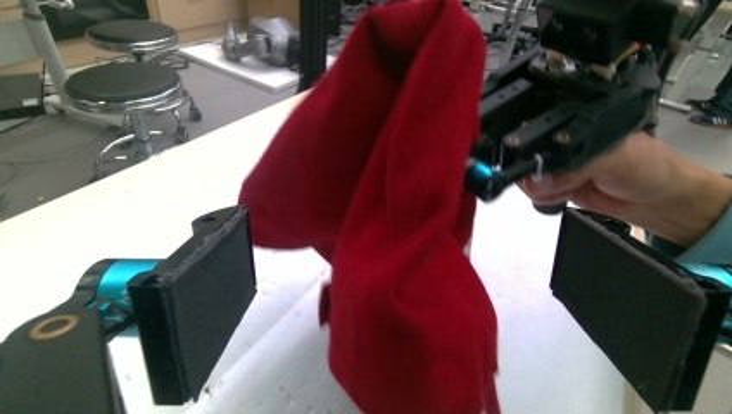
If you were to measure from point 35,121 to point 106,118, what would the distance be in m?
0.304

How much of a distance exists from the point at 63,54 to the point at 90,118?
27.69 inches

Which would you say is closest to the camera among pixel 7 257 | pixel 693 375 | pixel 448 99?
pixel 693 375

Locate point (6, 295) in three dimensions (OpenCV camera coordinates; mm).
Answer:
(-295, 73, 305)

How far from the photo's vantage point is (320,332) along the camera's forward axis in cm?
30.8

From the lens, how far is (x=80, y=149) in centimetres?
153.7

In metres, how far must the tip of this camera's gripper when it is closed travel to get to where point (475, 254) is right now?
0.308

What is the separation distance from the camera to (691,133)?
8.180 feet

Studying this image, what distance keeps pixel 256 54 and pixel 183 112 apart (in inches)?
29.17

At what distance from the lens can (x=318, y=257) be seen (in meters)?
0.371

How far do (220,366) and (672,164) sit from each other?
1.079 feet

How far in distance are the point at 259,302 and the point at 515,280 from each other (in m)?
0.248

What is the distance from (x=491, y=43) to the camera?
3419 millimetres

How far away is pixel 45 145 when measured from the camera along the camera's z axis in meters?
1.534

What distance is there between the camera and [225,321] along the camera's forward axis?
0.254 ft

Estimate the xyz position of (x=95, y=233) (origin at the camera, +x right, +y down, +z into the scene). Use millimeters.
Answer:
(-270, 27, 371)

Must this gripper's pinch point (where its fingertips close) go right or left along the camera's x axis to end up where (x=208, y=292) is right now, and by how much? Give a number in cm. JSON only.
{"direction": "left", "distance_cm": 4.0}

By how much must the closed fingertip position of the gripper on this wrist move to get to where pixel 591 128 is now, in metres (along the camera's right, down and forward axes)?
(0.100, -0.046, 0.067)

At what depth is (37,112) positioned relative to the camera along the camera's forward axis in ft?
5.596

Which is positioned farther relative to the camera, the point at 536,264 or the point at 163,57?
the point at 163,57

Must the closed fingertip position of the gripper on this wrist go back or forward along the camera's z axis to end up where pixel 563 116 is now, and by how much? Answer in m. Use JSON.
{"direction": "forward", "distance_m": 0.074}

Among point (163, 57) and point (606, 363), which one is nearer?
point (606, 363)

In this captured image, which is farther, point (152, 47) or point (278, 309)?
point (152, 47)

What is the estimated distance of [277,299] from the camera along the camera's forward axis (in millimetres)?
328

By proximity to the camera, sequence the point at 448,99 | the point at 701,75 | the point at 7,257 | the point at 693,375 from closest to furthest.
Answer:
the point at 693,375 < the point at 448,99 < the point at 7,257 < the point at 701,75

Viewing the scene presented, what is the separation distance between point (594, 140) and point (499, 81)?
0.064 m

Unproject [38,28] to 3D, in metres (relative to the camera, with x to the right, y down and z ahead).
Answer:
(-1.287, -0.704, 1.466)
